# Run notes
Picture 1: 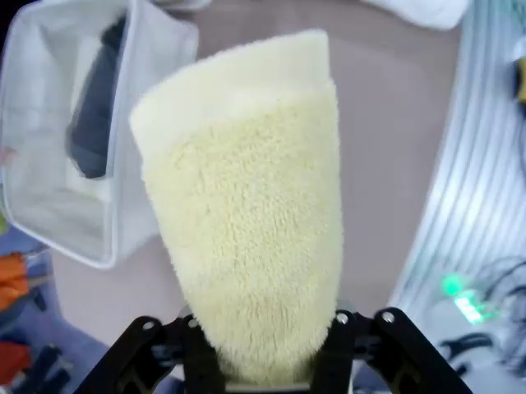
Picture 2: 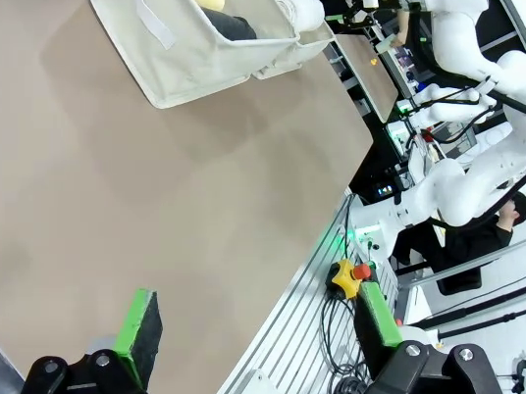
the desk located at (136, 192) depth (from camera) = 14.8 inches
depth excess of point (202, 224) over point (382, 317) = 12.5 inches
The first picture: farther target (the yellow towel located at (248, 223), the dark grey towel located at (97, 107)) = The dark grey towel
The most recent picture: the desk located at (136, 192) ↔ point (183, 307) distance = 5.4 inches
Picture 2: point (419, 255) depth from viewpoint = 115.1 inches
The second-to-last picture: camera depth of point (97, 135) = 12.2 inches
